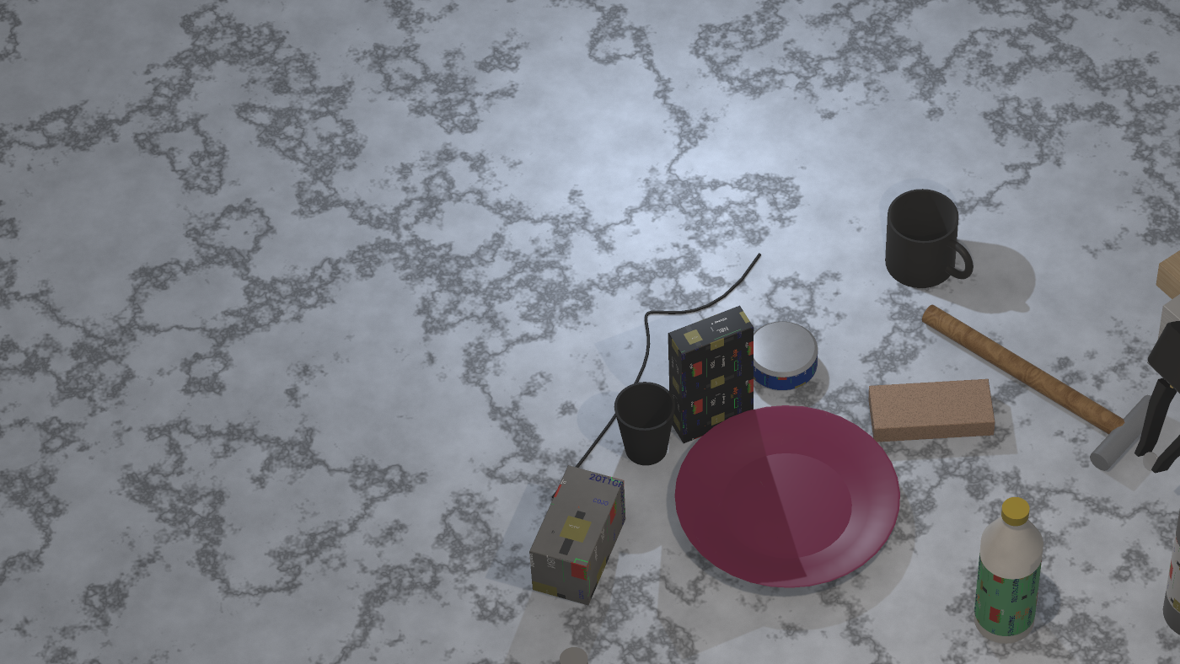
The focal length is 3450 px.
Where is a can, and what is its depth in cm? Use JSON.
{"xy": [784, 356], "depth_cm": 413.2}
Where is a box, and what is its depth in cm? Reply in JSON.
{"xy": [710, 372], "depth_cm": 401.5}
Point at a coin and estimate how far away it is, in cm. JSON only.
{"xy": [1150, 460], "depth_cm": 386.9}
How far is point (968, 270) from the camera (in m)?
4.187
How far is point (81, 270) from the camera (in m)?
4.298
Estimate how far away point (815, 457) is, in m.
4.074
